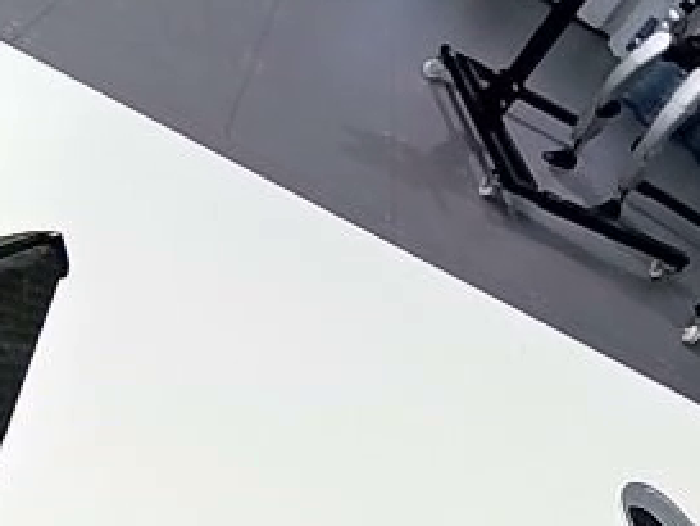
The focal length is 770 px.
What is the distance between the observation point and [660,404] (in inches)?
20.10

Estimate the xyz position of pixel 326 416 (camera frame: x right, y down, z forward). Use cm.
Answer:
(-0.9, 6.6, 34.9)

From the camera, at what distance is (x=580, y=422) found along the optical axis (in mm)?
447

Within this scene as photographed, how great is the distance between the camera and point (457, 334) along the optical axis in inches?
17.50

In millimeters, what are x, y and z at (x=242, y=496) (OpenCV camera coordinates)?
(-38, 85, 300)

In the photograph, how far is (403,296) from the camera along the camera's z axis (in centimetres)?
44.3

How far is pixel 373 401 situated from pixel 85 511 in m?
0.141

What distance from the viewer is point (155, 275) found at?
0.355m

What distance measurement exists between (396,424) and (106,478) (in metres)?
0.136

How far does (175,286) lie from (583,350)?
0.921 ft

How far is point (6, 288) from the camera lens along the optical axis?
91mm

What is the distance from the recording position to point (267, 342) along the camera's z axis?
362 millimetres

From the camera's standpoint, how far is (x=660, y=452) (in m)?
0.468

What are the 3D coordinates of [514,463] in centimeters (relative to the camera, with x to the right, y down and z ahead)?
(8.3, 9.9, 39.3)

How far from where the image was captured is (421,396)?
391 mm
